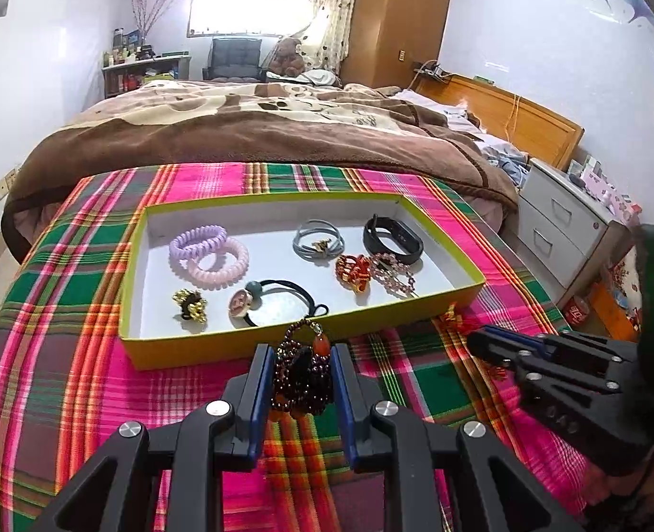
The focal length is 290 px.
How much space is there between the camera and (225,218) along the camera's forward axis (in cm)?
26.4

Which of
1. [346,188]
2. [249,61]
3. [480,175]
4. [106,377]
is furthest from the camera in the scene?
[249,61]

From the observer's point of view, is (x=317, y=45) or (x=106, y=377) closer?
(x=106, y=377)

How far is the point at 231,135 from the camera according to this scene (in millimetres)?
670

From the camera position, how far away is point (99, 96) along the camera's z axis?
5.118 feet

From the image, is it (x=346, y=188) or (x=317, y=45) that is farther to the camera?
(x=317, y=45)

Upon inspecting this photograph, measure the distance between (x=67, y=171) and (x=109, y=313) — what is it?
61.7 centimetres

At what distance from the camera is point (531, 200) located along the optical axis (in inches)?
35.14

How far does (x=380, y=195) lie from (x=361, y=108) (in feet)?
3.301

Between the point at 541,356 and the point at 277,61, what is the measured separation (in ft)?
9.375

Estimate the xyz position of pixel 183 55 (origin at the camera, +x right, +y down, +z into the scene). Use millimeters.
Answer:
(-1263, -1963, 1927)

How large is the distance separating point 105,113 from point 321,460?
1.045m

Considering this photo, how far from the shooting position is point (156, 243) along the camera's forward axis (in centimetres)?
23.5

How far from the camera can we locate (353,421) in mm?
72

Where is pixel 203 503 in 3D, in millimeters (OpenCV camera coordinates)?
(-23, 47, 40)

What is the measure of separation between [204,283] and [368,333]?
0.129 meters

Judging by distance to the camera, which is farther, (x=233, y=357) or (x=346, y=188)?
(x=346, y=188)

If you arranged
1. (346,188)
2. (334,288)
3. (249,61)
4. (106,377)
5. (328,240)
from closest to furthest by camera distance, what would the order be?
(106,377) < (334,288) < (328,240) < (346,188) < (249,61)

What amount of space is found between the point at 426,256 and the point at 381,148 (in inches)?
23.56

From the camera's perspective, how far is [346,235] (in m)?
0.295

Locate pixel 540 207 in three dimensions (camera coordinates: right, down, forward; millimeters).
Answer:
(795, -220, 855)

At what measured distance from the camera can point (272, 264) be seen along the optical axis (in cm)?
24.4

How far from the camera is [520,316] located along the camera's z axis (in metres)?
0.257
